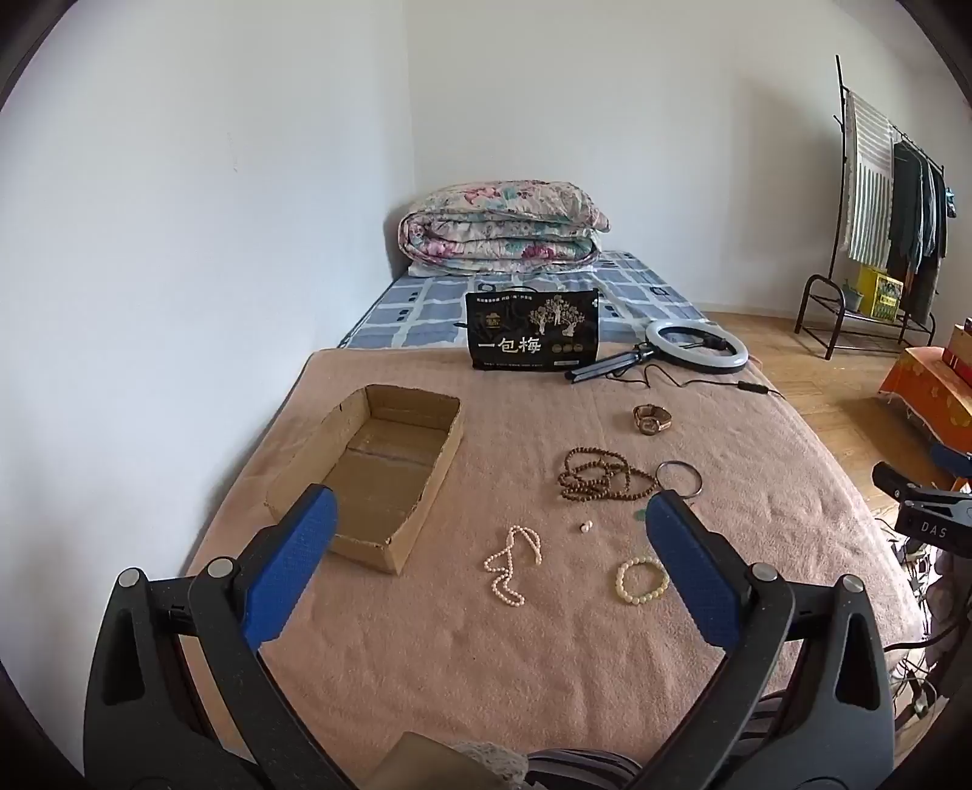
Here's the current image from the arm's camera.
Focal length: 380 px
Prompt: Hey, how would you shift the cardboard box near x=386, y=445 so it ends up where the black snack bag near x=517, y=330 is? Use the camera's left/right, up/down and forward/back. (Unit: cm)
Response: 20.0 centimeters to the right, 18.5 centimeters up, 14.3 centimeters forward

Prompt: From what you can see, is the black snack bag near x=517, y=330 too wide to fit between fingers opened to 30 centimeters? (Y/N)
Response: N

